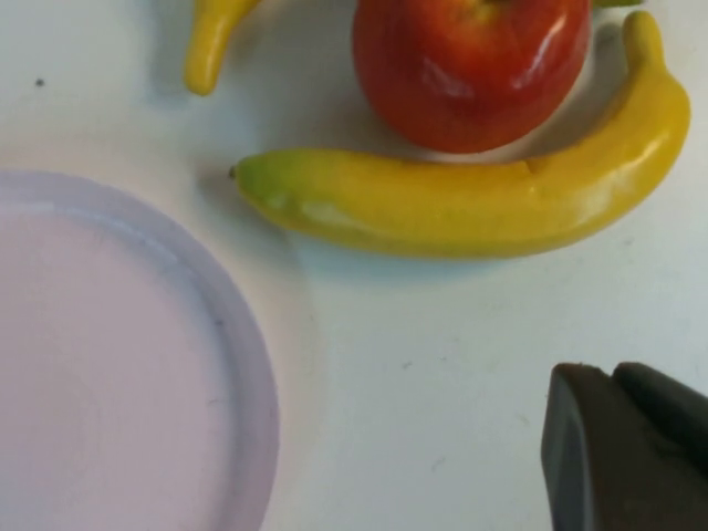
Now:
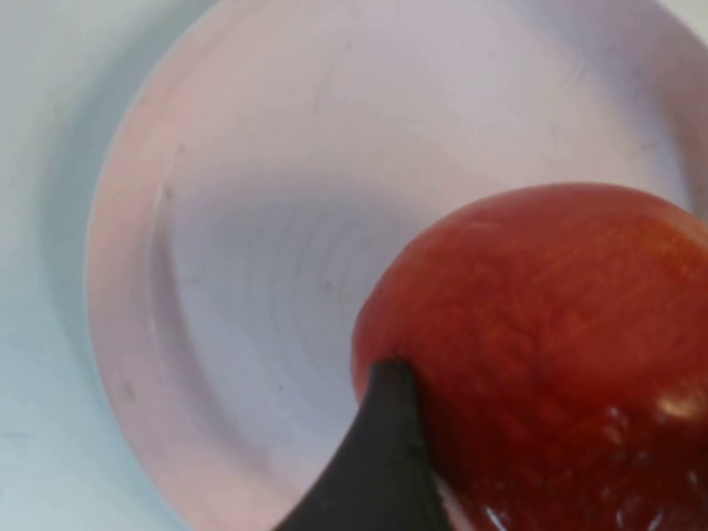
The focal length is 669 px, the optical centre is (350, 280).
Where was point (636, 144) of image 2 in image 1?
[135, 266]
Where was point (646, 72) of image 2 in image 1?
[118, 220]
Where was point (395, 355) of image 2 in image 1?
moved
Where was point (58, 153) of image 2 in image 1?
out of view
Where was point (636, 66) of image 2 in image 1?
[111, 218]
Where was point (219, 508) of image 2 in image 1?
out of view
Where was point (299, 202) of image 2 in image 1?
out of view
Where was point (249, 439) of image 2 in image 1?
out of view
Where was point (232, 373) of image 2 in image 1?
out of view
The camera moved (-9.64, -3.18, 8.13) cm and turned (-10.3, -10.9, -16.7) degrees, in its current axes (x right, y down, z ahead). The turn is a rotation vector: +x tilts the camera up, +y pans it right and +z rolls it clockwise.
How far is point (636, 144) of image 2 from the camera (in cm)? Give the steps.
Match in image 1: (135, 266)
Lens distortion: small
With the camera's turn undone = (135, 266) rotated by (10.3, 10.9, 16.7) degrees = (294, 106)
Parallax in x = 294 − 636 = -342 px
Pixels from centre = 294 − 350 = -56 px
Depth = (focal length × move right − pixels from centre × move ahead) ÷ parallax = (669 × (-9.64) − (-56) × 8.13) ÷ (-342) = (-6449.16 − (-455.28)) ÷ (-342) = -5993.88 ÷ (-342) = 17.5 cm
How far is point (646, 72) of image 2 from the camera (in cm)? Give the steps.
Match in image 1: (118, 220)
Lens distortion: small
With the camera's turn undone = (118, 220) rotated by (10.3, 10.9, 16.7) degrees = (289, 56)
Parallax in x = 289 − 646 = -357 px
Pixels from centre = 289 − 350 = -61 px
Depth = (focal length × move right − pixels from centre × move ahead) ÷ parallax = (669 × (-9.64) − (-61) × 8.13) ÷ (-357) = (-6449.16 − (-495.93)) ÷ (-357) = -5953.23 ÷ (-357) = 16.7 cm
